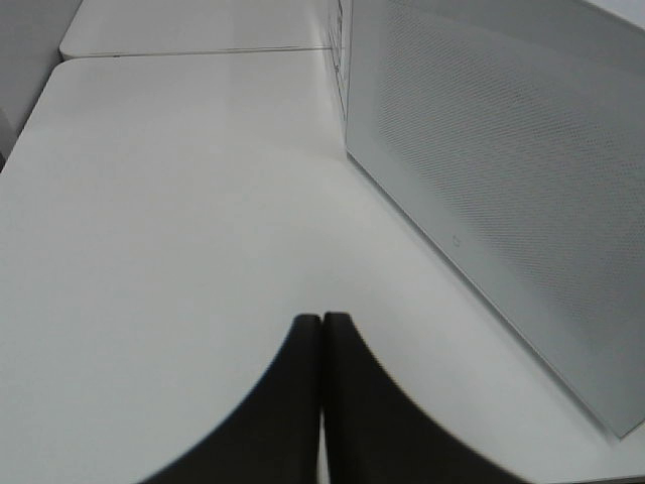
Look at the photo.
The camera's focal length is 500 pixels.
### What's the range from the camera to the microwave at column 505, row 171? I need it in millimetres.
309 millimetres.

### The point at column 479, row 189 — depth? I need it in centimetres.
33.8 centimetres.

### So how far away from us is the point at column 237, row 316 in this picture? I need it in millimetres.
404 millimetres.

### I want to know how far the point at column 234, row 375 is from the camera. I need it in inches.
14.6 inches.

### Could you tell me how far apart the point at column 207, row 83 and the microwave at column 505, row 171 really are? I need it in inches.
16.8 inches.

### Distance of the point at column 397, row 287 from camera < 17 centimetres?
No.

